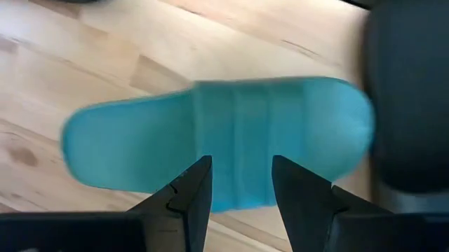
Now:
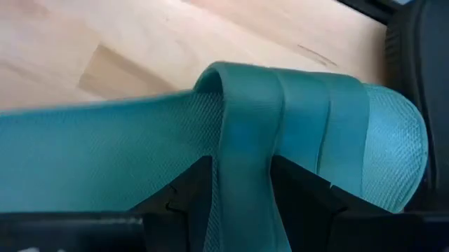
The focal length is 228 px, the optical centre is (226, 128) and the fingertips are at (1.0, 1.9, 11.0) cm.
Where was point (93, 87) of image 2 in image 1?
[138, 84]
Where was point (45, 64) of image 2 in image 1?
[109, 70]
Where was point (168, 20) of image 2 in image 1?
[185, 32]
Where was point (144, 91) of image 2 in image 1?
[171, 85]
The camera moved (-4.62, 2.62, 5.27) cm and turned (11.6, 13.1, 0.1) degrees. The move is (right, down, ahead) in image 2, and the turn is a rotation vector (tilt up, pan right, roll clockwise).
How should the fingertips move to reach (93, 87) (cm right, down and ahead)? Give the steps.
In image 1: (138, 84)
Lens distortion: small
Corrected for the turn = (138, 84) rotated by (-11.6, -13.1, -0.1) degrees = (73, 129)
Shift in y = 129 - 87 = 42 px
Pixels from centre = 129 - 128 = 1 px
Depth = (focal length * move down - pixels from centre * move ahead) / shift = (228 * 2.62 - 1 * 5.27) / 42 = (597.36 - 5.27) / 42 = 592.09 / 42 = 14.1 cm
Right of the camera = (x - centre x) * depth / focal length = (93 - 226) * 14.1 / 228 = -8.2 cm
Down from the camera = (y - centre y) * depth / focal length = (87 - 128) * 14.1 / 228 = -2.5 cm
From the fingertips = (right, down, depth) - fingertips = (-8.2, -2.5, 14.1) - (1.0, 1.9, 11.0) = (-9.2, -4.4, 3.1) cm
Between the fingers? no
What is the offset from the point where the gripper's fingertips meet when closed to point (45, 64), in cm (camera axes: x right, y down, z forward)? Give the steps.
In image 1: (109, 70)
Lens distortion: small
Corrected for the turn = (109, 70) rotated by (-11.6, -13.1, -0.1) degrees = (38, 112)
Shift in y = 112 - 64 = 48 px
Pixels from centre = 112 - 128 = -16 px
Depth = (focal length * move down - pixels from centre * move ahead) / shift = (228 * 2.62 - (-16) * 5.27) / 48 = (597.36 - (-84.32)) / 48 = 681.68 / 48 = 14.2 cm
Right of the camera = (x - centre x) * depth / focal length = (45 - 226) * 14.2 / 228 = -11.3 cm
Down from the camera = (y - centre y) * depth / focal length = (64 - 128) * 14.2 / 228 = -4.0 cm
From the fingertips = (right, down, depth) - fingertips = (-11.3, -4.0, 14.2) - (1.0, 1.9, 11.0) = (-12.3, -5.9, 3.2) cm
Between the fingers? no
